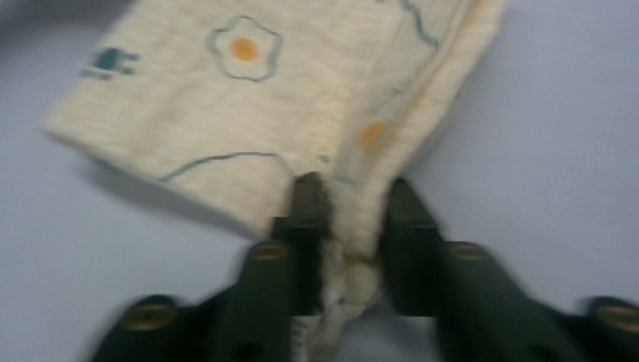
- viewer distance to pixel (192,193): 4.0 inches
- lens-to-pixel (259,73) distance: 5.1 inches
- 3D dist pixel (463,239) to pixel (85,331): 5.6 inches
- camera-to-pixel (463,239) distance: 4.4 inches
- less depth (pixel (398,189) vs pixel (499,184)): Pixel (398,189)
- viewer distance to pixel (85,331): 4.8 inches
